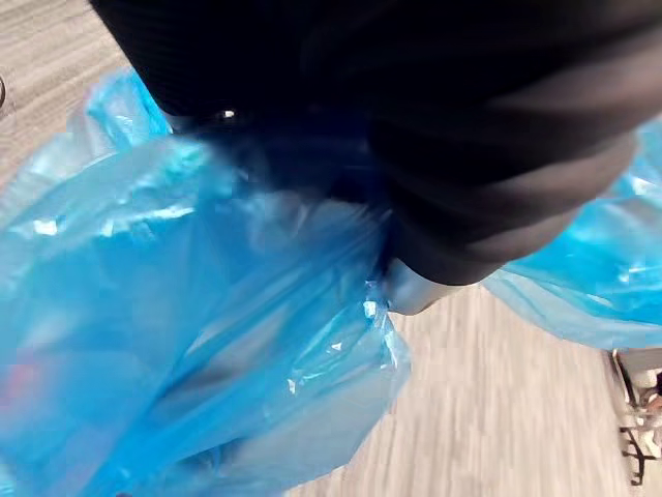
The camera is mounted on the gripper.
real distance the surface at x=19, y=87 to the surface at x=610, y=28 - 0.83 meters
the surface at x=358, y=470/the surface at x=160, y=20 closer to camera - The surface at x=160, y=20
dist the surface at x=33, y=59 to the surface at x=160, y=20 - 0.80 meters
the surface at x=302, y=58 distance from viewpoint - 0.07 meters
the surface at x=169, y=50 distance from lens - 0.07 meters
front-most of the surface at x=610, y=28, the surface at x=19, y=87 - The surface at x=610, y=28
